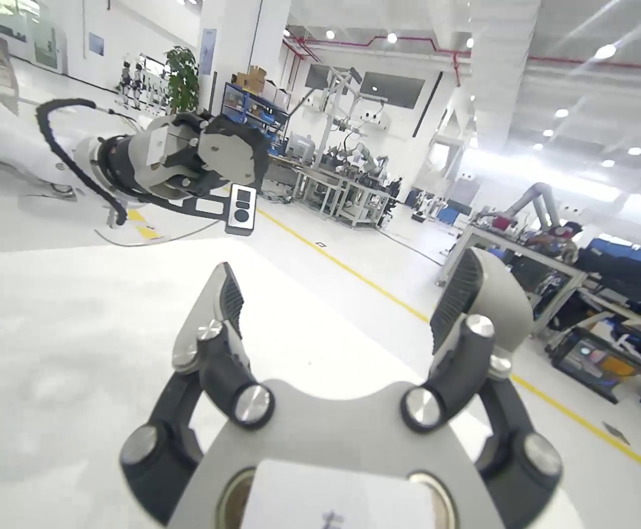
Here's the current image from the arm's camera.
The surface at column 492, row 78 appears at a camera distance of 4746 millimeters.
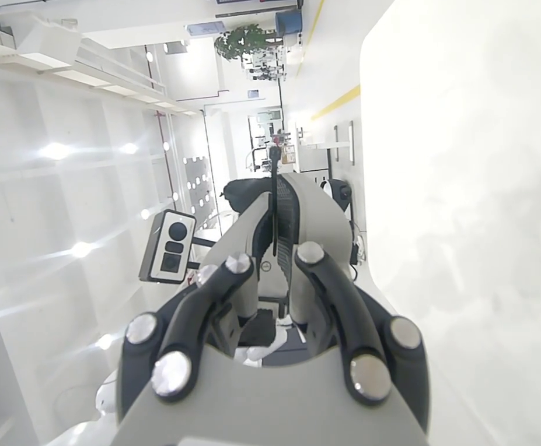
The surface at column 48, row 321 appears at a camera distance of 4328 millimeters.
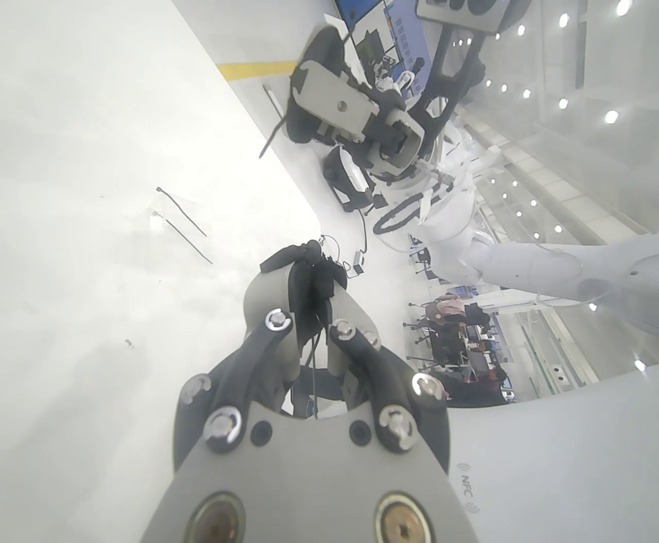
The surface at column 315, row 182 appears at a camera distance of 2221 millimeters.
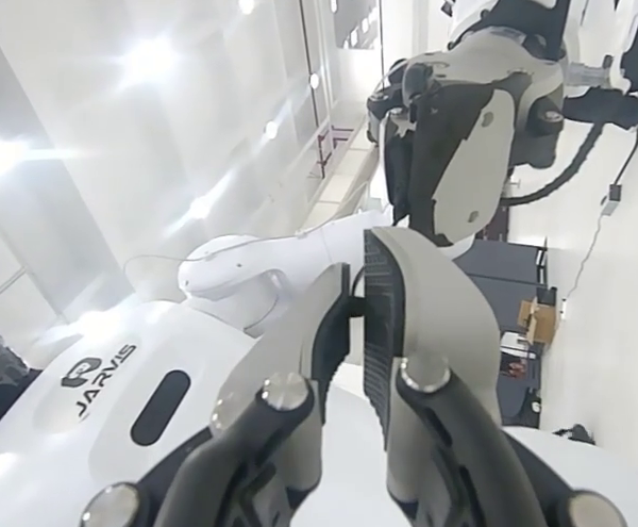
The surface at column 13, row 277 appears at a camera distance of 4466 millimeters.
